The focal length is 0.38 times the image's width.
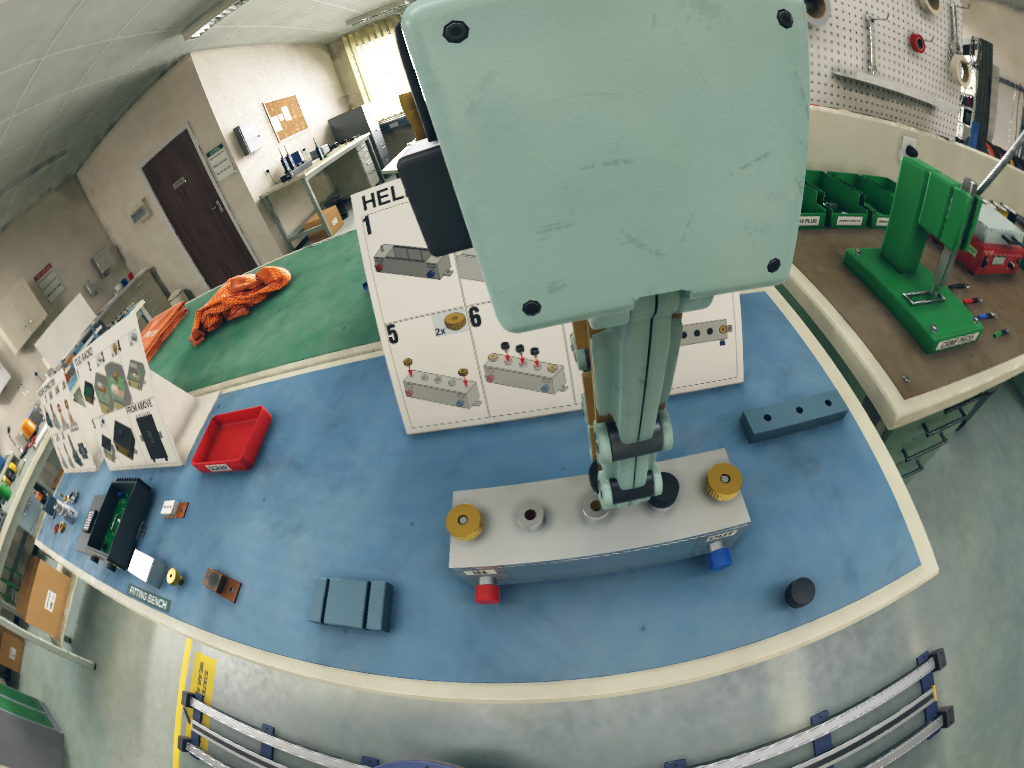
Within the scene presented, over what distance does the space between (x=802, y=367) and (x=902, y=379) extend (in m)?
0.18

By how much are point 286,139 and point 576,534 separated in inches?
212.87

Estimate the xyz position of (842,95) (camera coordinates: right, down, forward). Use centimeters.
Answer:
(87.7, -76.5, 55.0)

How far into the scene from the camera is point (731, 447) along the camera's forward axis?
365mm

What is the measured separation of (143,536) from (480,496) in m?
0.67

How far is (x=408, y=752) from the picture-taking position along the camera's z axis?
0.76m

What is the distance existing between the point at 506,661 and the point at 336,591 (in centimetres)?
18.3

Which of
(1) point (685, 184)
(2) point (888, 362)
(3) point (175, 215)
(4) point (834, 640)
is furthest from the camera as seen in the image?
(3) point (175, 215)

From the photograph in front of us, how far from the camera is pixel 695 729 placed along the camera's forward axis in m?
0.67

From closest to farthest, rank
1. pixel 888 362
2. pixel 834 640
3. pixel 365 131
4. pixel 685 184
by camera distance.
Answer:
pixel 685 184 < pixel 888 362 < pixel 834 640 < pixel 365 131

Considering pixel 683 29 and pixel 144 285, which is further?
pixel 144 285

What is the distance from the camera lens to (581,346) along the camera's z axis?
0.20 meters

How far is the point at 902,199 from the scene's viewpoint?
0.36m

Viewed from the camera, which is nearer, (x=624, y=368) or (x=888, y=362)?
(x=624, y=368)

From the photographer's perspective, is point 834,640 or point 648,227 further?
point 834,640

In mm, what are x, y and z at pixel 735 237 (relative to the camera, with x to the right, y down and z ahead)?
(50, -33, 73)

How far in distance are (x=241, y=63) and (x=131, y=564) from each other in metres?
5.14

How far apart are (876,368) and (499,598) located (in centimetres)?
56.1

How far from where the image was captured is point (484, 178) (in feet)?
0.21

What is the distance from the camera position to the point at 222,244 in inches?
135.33

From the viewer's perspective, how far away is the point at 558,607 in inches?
11.86

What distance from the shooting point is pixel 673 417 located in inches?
16.12

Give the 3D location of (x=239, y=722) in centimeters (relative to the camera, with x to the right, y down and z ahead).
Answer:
(-100.2, 124.5, 77.7)
